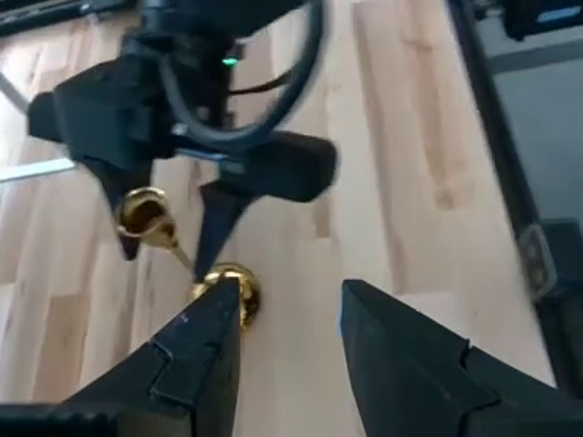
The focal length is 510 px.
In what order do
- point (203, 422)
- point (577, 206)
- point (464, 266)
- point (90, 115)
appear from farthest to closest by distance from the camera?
point (577, 206) → point (464, 266) → point (90, 115) → point (203, 422)

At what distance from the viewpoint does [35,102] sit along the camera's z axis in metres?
0.289

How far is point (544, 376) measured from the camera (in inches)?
14.19

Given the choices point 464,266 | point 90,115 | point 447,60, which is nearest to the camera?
point 90,115

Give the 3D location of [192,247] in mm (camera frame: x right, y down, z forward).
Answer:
(-91, 26, 457)

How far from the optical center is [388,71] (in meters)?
0.512

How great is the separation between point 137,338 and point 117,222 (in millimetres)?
157

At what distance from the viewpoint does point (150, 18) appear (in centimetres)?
26.0

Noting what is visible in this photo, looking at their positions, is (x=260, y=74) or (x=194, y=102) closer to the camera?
(x=194, y=102)

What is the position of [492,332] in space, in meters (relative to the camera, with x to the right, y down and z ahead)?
(0.143, 0.082, 0.379)

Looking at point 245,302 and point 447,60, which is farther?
point 447,60

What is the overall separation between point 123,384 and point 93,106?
19.4 centimetres

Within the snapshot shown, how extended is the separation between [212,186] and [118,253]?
23.2 cm

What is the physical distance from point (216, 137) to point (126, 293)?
25.6cm

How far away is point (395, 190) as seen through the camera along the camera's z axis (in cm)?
44.8

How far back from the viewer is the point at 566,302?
34.0 cm

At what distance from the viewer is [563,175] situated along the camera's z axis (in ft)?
4.543

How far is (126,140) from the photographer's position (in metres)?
0.231

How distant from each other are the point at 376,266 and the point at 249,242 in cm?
11.1

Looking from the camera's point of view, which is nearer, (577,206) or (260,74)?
(260,74)

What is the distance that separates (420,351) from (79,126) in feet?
0.696

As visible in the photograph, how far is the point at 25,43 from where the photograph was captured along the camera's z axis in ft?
2.133

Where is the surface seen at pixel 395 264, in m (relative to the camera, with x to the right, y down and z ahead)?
(0.082, 0.037, 0.417)
